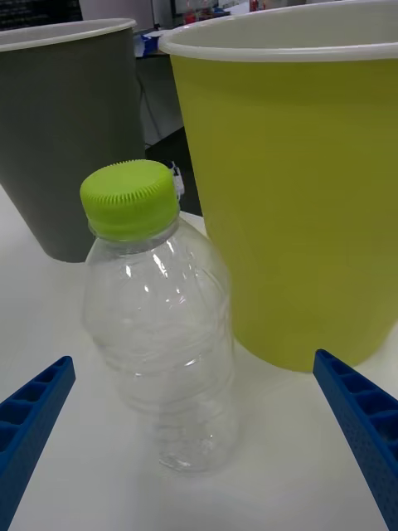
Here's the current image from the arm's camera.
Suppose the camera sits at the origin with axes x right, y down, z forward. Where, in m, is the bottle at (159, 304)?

(-0.012, 0.013, 0.114)

